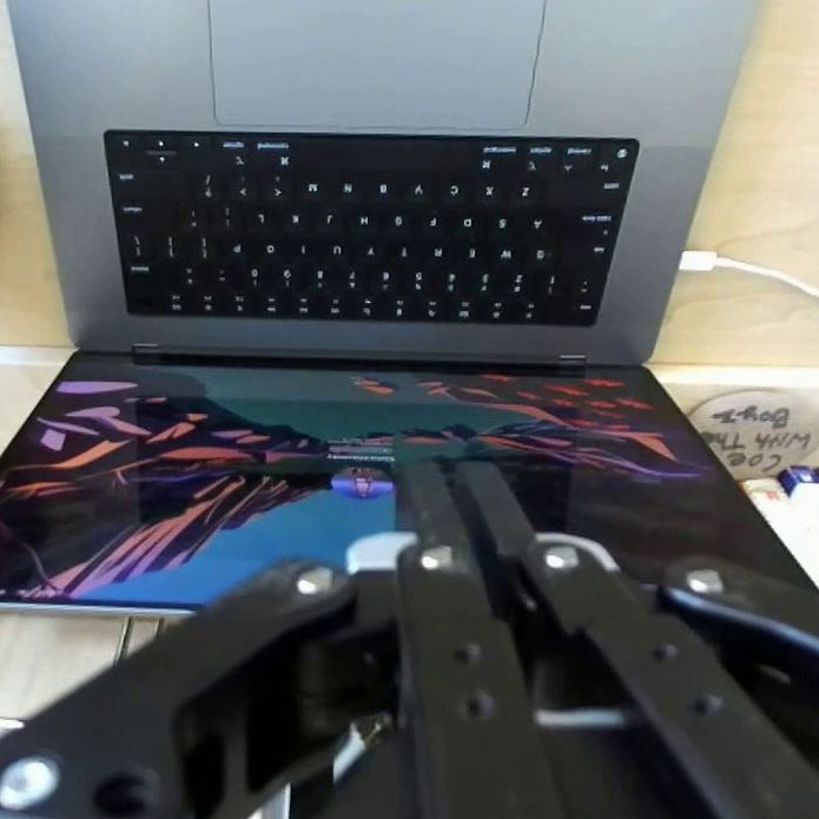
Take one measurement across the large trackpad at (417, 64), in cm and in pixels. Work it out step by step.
Real size: about 15.9 cm
Opposite edges: (212, 64), (534, 64)
Size in pixels = 534 - 212 = 322 px
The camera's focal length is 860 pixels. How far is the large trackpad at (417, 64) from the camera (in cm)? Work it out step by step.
Distance from the camera = focal length * real size / size in pixels = 860 * 15.9 / 322 = 42.5 cm
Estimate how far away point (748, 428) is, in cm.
56.1
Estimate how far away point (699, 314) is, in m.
0.524
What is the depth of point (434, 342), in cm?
52.7
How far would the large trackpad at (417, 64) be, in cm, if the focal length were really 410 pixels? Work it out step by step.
Distance from the camera = focal length * real size / size in pixels = 410 * 15.9 / 322 = 20.2 cm
